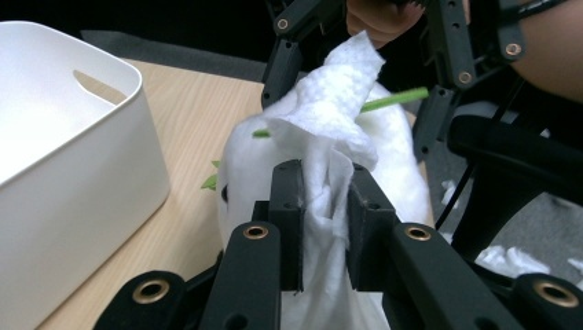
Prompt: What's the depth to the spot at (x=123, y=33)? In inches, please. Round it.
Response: The depth is 69 in.

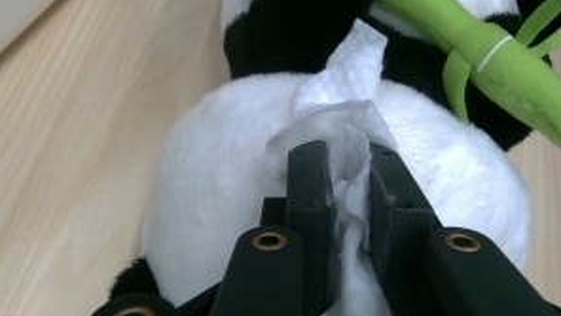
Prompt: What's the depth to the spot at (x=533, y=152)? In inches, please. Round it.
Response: The depth is 9 in.

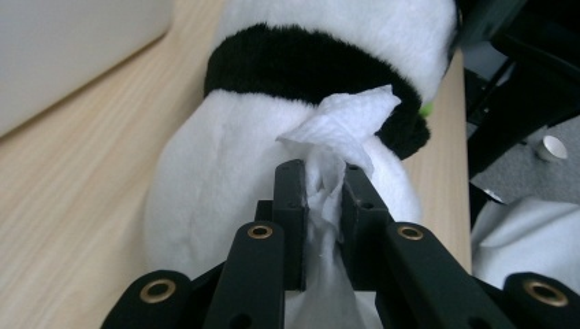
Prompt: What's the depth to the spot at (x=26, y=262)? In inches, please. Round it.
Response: The depth is 7 in.

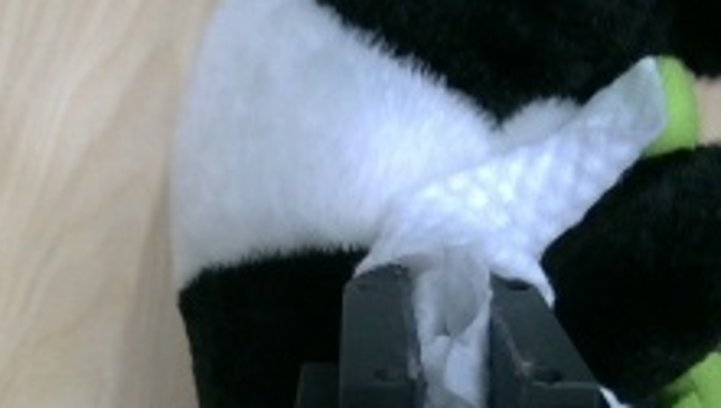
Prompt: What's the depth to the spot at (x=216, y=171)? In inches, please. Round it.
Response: The depth is 5 in.

